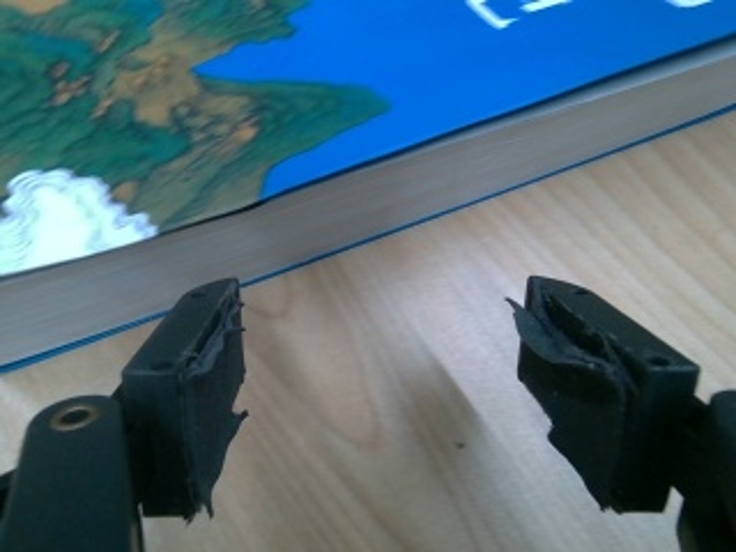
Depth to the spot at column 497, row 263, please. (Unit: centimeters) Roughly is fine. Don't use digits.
fourteen centimetres
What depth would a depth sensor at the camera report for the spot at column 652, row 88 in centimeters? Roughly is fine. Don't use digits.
thirteen centimetres
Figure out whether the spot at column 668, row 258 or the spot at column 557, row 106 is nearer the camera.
the spot at column 557, row 106
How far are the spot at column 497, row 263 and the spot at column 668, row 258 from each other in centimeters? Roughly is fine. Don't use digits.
five centimetres
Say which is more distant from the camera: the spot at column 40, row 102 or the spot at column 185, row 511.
the spot at column 40, row 102
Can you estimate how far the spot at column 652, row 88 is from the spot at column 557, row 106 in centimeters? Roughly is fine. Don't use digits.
three centimetres
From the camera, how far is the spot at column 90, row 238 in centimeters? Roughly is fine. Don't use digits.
eight centimetres
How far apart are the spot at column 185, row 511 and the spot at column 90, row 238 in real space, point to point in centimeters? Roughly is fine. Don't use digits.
five centimetres
